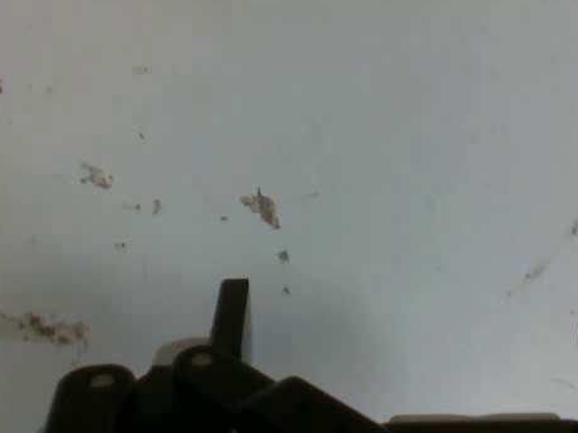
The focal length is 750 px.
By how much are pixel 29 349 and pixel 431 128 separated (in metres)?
0.19

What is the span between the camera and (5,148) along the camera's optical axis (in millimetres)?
319

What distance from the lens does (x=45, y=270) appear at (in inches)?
12.21

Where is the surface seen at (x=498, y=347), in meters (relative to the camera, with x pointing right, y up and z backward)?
(0.087, -0.054, -0.312)

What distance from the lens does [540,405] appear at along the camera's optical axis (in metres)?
0.31

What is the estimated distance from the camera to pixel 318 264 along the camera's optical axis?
31.5cm

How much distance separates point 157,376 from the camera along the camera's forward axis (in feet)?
0.47

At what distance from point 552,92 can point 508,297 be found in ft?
0.31

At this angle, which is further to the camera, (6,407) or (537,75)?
(537,75)

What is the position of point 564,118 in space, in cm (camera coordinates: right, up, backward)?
(12.1, 4.3, -33.2)

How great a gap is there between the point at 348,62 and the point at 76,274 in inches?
5.81

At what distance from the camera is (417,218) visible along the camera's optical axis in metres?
0.32

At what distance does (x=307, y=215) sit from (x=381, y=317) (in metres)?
0.05

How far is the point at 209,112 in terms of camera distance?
32.6 cm

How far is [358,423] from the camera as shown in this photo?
10.8cm

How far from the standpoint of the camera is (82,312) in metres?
0.31

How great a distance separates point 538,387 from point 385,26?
0.17 m

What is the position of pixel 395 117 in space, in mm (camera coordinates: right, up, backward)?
(47, 43, -329)

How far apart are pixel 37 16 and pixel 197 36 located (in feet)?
0.23
